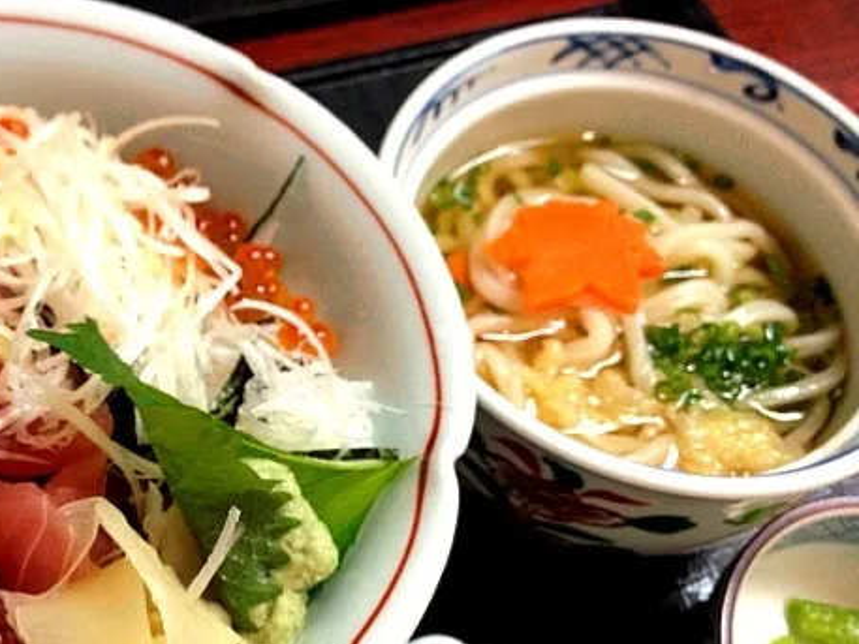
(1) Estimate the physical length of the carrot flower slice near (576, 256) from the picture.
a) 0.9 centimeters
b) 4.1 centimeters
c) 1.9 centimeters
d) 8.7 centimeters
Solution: b
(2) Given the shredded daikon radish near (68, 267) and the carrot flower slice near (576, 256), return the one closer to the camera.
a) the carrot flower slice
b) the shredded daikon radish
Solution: b
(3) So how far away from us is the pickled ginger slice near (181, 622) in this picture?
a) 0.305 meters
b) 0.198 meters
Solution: a
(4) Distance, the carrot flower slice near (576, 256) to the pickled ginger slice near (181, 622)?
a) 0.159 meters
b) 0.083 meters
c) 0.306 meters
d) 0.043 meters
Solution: a
